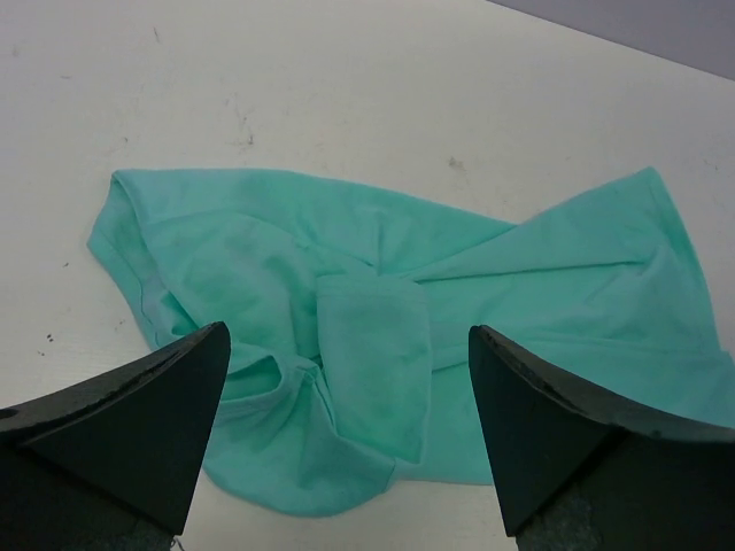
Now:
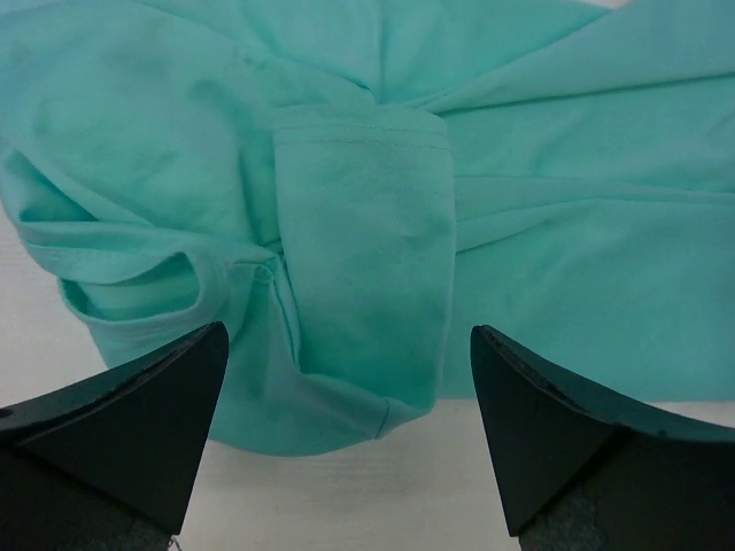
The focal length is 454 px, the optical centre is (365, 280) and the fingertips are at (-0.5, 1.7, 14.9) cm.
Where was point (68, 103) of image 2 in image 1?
[202, 267]
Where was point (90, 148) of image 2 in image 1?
[209, 293]
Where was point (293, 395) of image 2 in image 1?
[328, 460]
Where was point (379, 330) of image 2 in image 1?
[385, 416]
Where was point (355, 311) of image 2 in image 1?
[369, 403]
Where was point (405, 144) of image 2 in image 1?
[399, 299]
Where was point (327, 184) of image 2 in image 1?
[351, 321]
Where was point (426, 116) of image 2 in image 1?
[410, 283]
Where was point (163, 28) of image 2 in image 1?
[255, 227]
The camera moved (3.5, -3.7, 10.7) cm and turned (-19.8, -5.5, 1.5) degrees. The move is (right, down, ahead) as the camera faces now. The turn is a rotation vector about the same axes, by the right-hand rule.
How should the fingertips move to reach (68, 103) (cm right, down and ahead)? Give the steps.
In image 1: (202, 267)
Lens distortion: small
With the camera's turn undone = (202, 267) rotated by (19.8, 5.5, -1.5) degrees = (238, 109)
Disparity in x = 238 - 68 = 170 px
Pixels from centre = 238 - 365 = -127 px
Depth = (focal length * move right - pixels from centre * move ahead) / disparity = (454 * 3.5 - (-127) * 10.7) / 170 = (1589 - (-1358.9)) / 170 = 2947.9 / 170 = 17.3 cm
Right of the camera ~ -11.5 cm
Down from the camera ~ -6.9 cm
Offset = (right, down, depth) - fingertips = (-11.5, -6.9, 17.3) - (-0.5, 1.7, 14.9) = (-11.0, -8.6, 2.4) cm
Between the fingers? no
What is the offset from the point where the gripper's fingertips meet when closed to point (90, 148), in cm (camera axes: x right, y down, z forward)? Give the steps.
In image 1: (209, 293)
Lens distortion: small
With the camera's turn undone = (209, 293) rotated by (19.8, 5.5, -1.5) degrees = (249, 137)
Disparity in x = 249 - 90 = 159 px
Pixels from centre = 249 - 365 = -116 px
Depth = (focal length * move right - pixels from centre * move ahead) / disparity = (454 * 3.5 - (-116) * 10.7) / 159 = (1589 - (-1241.2)) / 159 = 2830.2 / 159 = 17.8 cm
Right of the camera ~ -11.0 cm
Down from the camera ~ -5.3 cm
Offset = (right, down, depth) - fingertips = (-11.0, -5.3, 17.8) - (-0.5, 1.7, 14.9) = (-10.5, -7.0, 2.9) cm
Between the fingers? no
